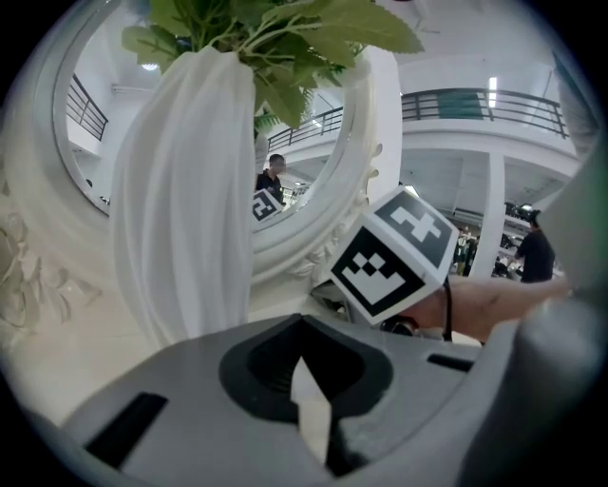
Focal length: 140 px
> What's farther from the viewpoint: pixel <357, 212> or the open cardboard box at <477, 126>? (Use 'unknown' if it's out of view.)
unknown
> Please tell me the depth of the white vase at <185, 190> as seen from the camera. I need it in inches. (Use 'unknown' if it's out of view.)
1.5 inches from the camera.
